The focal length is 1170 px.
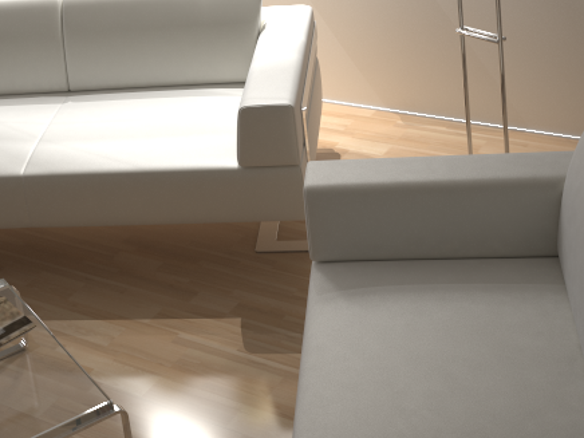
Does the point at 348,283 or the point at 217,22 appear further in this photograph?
the point at 217,22

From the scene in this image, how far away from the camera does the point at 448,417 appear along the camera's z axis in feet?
8.33

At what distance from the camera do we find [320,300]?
2.96 metres

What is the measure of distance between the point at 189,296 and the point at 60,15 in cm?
114

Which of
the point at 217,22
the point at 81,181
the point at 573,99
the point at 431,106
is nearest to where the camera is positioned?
the point at 81,181

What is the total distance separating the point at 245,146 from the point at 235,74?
2.02ft

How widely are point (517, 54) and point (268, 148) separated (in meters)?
1.25

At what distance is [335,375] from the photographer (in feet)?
8.84

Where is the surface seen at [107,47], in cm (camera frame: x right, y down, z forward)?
(-65, -59, 412)

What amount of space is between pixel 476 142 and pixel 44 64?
160cm

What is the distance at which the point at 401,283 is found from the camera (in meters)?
2.97

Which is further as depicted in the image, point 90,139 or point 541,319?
point 90,139

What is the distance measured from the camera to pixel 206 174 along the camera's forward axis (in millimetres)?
3635

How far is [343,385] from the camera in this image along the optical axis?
2662 mm

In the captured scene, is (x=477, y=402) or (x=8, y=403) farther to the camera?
(x=8, y=403)

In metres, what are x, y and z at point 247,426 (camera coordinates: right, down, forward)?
(-0.12, 0.52, 3.20)

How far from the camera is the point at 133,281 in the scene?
383 cm

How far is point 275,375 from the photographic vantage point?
3.37 m

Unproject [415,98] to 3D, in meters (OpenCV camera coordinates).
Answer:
(0.48, -0.47, 4.66)

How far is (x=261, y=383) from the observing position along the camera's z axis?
3342 millimetres

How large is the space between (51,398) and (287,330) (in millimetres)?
833

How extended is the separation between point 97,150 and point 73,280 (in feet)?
1.41

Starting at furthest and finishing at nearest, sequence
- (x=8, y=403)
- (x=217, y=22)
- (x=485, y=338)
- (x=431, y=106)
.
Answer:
(x=431, y=106) → (x=217, y=22) → (x=8, y=403) → (x=485, y=338)
